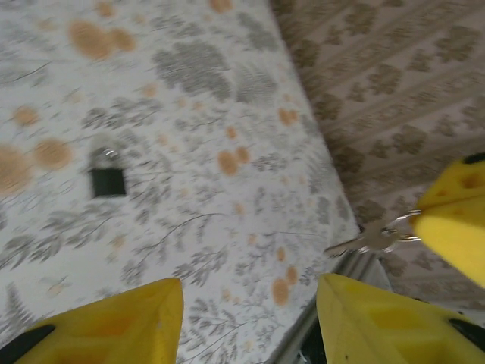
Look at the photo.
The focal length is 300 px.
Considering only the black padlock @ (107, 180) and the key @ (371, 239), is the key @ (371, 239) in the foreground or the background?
the foreground
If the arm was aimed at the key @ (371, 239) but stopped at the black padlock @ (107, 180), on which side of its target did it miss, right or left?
left
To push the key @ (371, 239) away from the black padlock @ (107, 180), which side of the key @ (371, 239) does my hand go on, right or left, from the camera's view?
left
